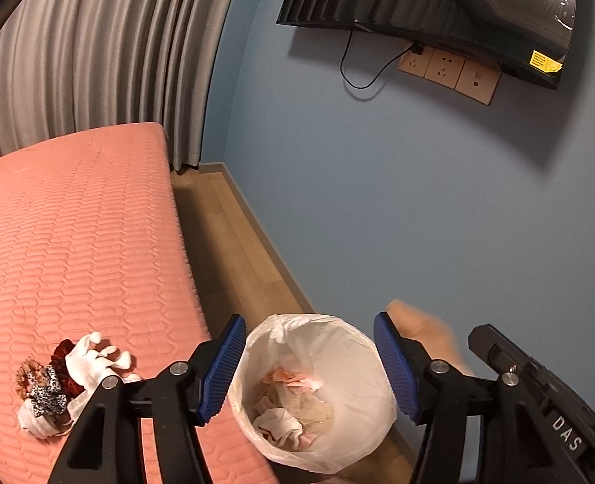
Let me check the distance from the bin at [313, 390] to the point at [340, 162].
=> 587 mm.
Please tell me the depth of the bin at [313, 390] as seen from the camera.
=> 447 mm.
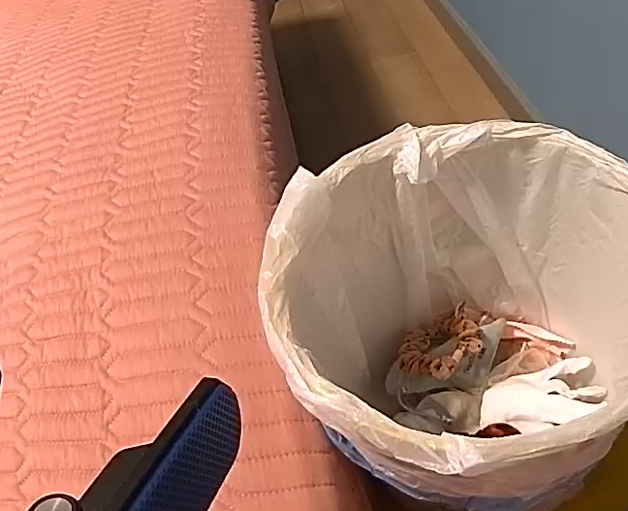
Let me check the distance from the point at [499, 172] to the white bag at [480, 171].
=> 13 mm.
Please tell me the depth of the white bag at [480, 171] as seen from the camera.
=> 385 mm.
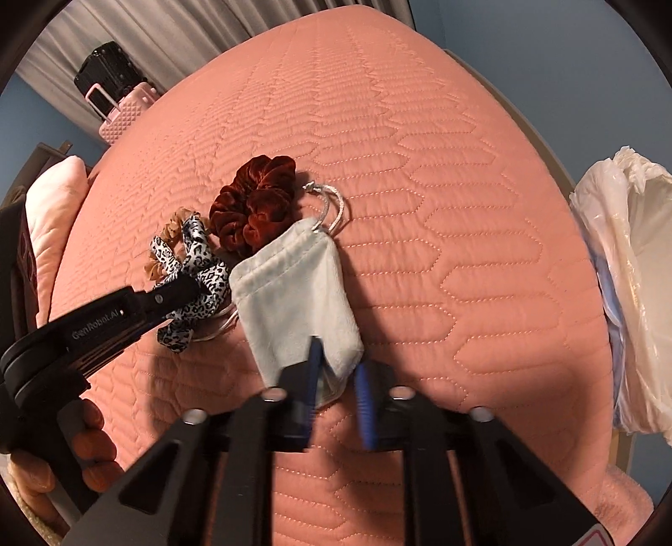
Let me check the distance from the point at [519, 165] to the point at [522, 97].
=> 901 mm.
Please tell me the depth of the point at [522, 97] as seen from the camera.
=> 554 mm.
